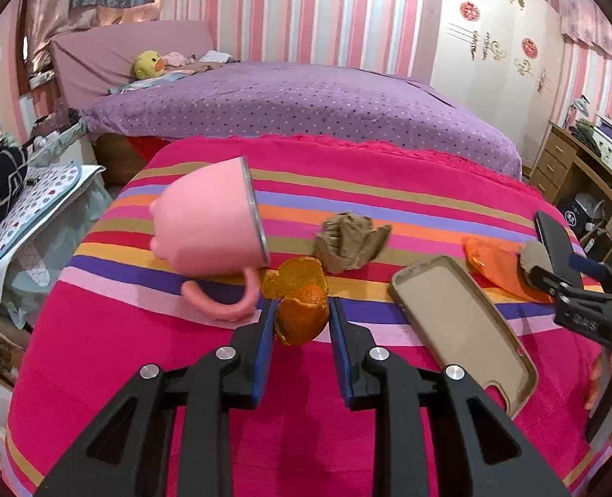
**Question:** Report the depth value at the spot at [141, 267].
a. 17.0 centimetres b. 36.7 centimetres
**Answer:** a. 17.0 centimetres

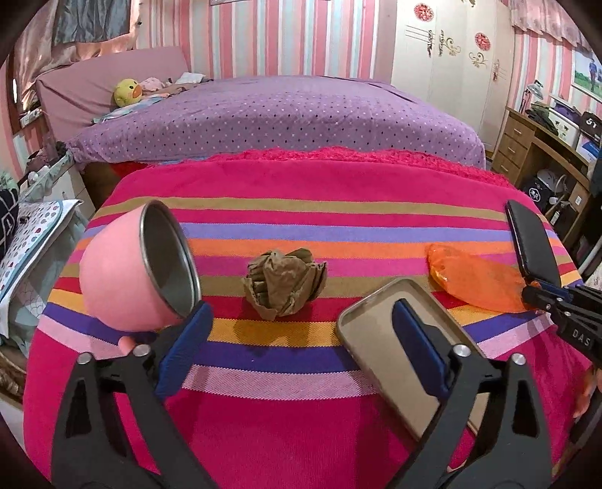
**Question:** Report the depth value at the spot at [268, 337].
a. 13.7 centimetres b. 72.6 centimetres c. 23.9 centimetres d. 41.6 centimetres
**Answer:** a. 13.7 centimetres

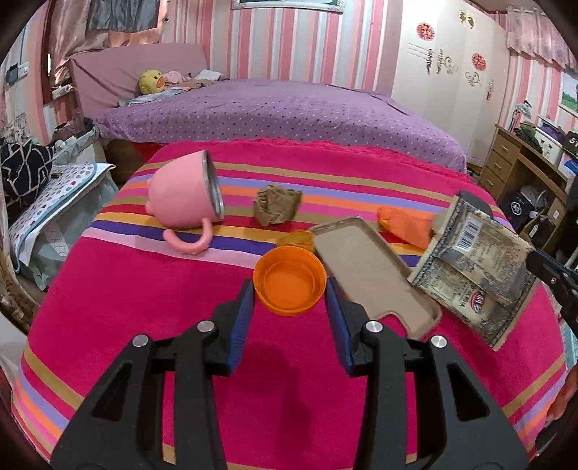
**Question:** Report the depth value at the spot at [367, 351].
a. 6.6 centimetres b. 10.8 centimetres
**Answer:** a. 6.6 centimetres

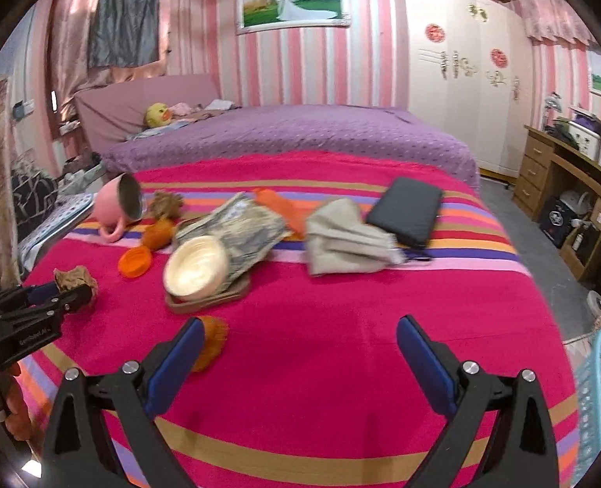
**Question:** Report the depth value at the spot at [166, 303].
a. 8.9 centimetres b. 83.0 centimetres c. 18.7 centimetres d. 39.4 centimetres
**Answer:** c. 18.7 centimetres

